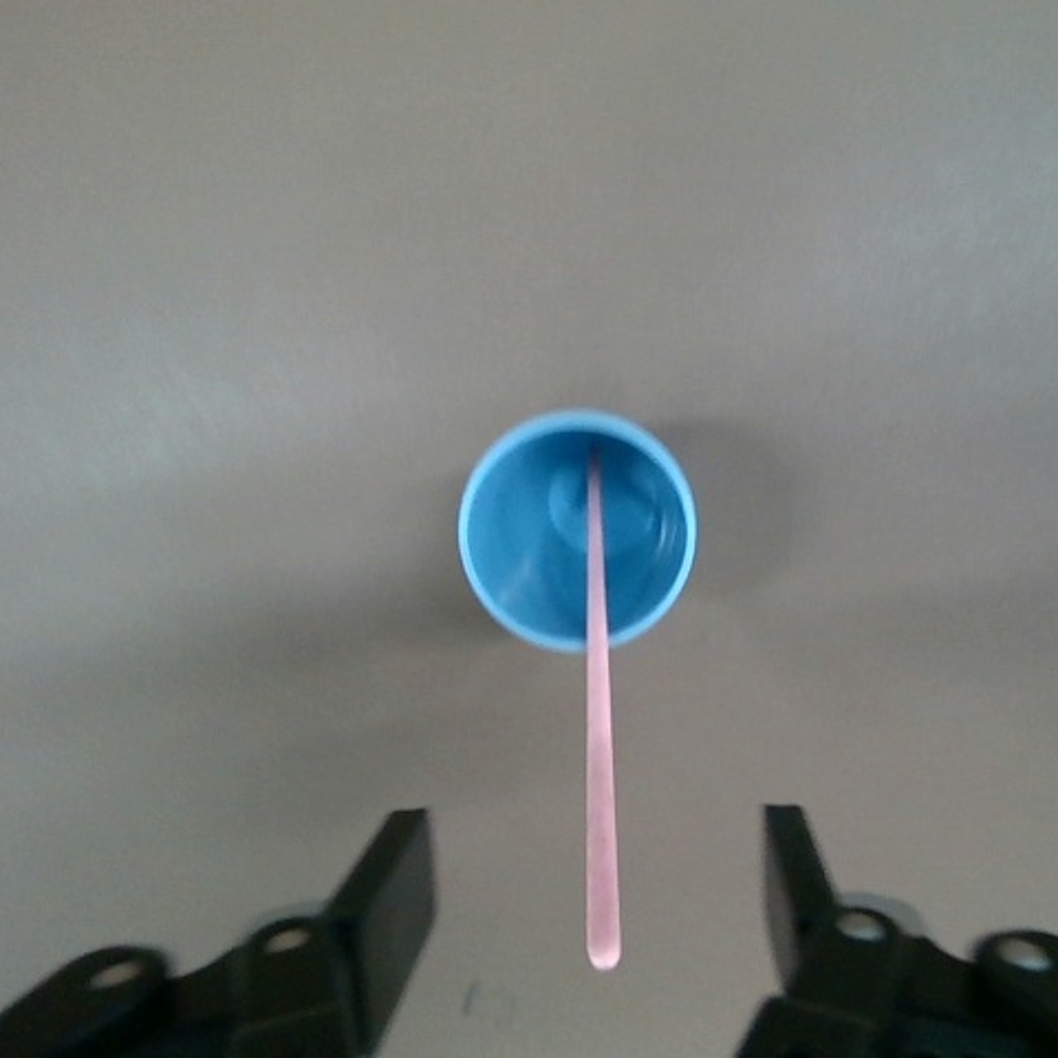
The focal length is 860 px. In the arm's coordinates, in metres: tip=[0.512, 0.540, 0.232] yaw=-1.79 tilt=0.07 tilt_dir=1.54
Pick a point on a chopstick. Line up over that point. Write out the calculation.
Chopstick: at (600, 748)
Going straight down, the gripper lands at: (658, 598)
Offset right in the image ≈ -0.006 m
Offset up in the image ≈ -0.004 m
Image right, in the arm's axes = (cos(yaw), sin(yaw)) = (cos(-1.79), sin(-1.79)) = (-0.217, -0.976)
Image up, in the arm's axes = (-sin(yaw), cos(yaw)) = (0.976, -0.217)
Move = offset right × image right + offset up × image up = -0.006 × (-0.217, -0.976) + (-0.004) × (0.976, -0.217) = (-0.003, 0.007) m
Target = tip + move = (0.512, 0.540) + (-0.003, 0.007) = (0.509, 0.547) m
Length of the move = √((-0.003)² + 0.007²) = 0.008 m
Already lined up (within 0.02 m)? 0.008 < 0.02, so yes
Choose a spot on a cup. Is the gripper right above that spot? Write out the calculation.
Cup: at (519, 541)
Going straight down, the gripper lands at: (658, 598)
Offset right in the image ≈ -0.053 m
Offset up in the image ≈ 0.033 m
Image right, in the arm's axes = (cos(yaw), sin(yaw)) = (cos(-1.79), sin(-1.79)) = (-0.217, -0.976)
Image up, in the arm's axes = (-sin(yaw), cos(yaw)) = (0.976, -0.217)
Move = offset right × image right + offset up × image up = -0.053 × (-0.217, -0.976) + 0.033 × (0.976, -0.217) = (0.044, 0.045) m
Target = tip + move = (0.512, 0.540) + (0.044, 0.045) = (0.556, 0.585) m
Length of the move = √(0.044² + 0.045²) = 0.063 m
Lined up (within 0.02 m)? 0.063 ≥ 0.02, so no
